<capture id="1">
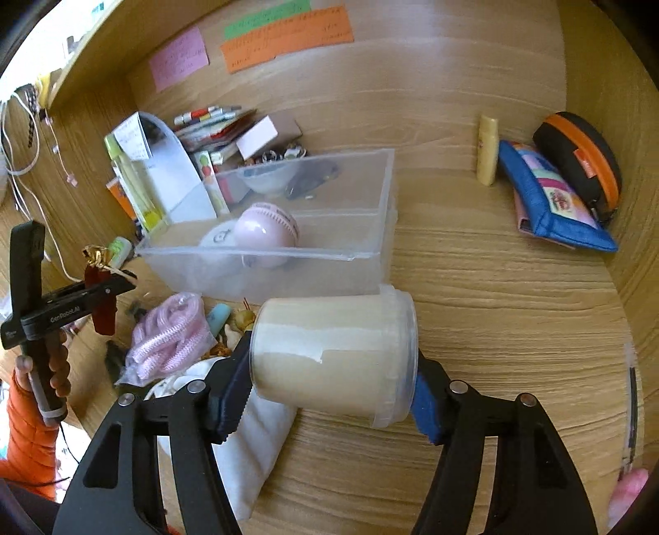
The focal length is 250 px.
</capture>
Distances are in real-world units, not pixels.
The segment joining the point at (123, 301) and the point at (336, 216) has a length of thirty-three centimetres.
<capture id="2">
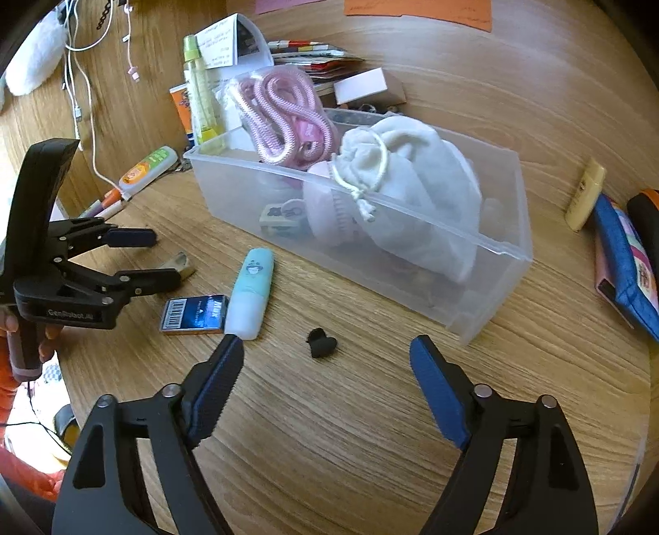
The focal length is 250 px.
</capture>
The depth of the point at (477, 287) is eleven centimetres.
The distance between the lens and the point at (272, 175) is fourteen centimetres.
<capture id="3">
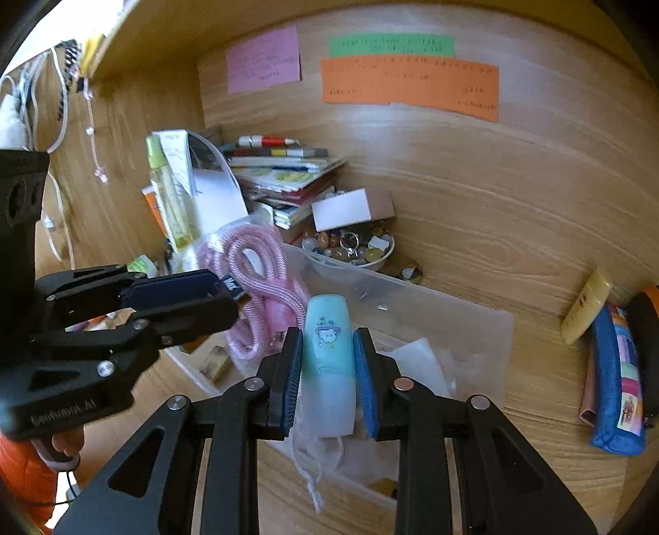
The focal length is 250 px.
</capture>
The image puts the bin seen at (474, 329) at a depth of nineteen centimetres.
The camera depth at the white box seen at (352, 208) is twenty-six centimetres.
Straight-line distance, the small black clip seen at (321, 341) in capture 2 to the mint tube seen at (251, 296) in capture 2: five centimetres.
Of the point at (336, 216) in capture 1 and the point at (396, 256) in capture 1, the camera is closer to the point at (396, 256) in capture 1.
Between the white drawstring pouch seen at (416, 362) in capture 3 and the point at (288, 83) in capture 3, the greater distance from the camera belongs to the point at (288, 83) in capture 3.
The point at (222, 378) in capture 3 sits twenty-two centimetres from the camera.
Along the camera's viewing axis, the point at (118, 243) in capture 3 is thirty-two centimetres out.
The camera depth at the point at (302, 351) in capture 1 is nine centimetres.
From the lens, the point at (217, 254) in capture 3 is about eighteen centimetres away.
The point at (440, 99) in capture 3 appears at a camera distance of twenty centimetres.
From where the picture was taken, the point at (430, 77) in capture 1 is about twenty-five centimetres away.
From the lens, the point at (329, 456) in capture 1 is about thirteen centimetres away.
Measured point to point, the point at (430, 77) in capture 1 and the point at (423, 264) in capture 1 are twenty-six centimetres apart.
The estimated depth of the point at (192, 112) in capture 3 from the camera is thirty-five centimetres.
